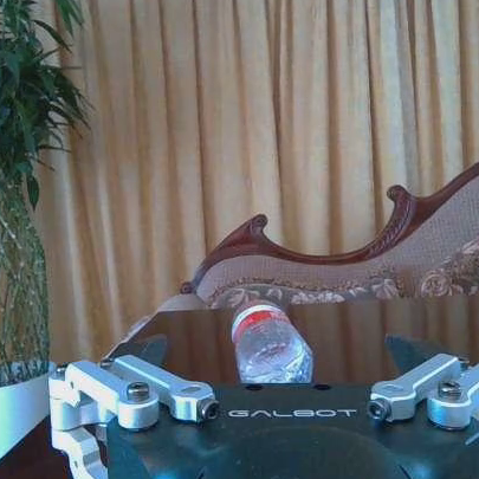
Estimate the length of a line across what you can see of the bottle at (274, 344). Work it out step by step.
Actual size ≈ 6.8 cm
Opposite edges: (233, 344), (306, 344)
Apparent size = 306 − 233 = 73 px
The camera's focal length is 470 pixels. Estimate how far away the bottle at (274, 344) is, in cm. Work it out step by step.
Depth = focal length × actual size / apparent size = 470 × 6.8 / 73 = 43.8 cm
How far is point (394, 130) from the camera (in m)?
2.312
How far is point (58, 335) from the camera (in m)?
2.527
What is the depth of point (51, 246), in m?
2.496
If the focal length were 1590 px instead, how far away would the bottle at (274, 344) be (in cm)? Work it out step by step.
Depth = focal length × actual size / apparent size = 1590 × 6.8 / 73 = 148.1 cm
